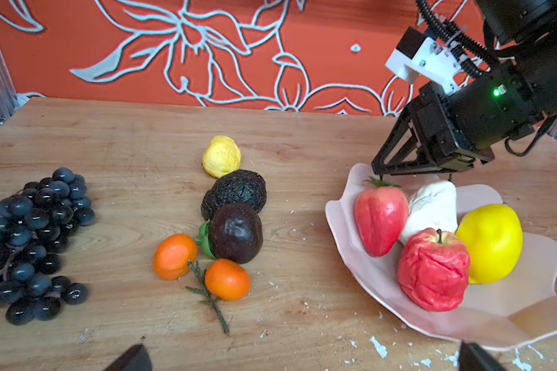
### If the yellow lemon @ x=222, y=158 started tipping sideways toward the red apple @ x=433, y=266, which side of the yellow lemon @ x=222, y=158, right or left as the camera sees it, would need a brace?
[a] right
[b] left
a

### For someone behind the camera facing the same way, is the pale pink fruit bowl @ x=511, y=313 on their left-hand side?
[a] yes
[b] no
b

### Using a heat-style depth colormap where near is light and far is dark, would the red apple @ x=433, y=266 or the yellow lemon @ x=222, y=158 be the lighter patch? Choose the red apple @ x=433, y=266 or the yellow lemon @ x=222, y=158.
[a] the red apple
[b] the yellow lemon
a

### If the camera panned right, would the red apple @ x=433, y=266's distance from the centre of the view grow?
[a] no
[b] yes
a

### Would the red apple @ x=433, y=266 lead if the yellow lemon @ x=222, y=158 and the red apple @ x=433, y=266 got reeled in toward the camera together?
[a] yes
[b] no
a

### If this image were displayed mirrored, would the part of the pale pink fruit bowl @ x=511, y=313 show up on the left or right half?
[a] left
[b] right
a

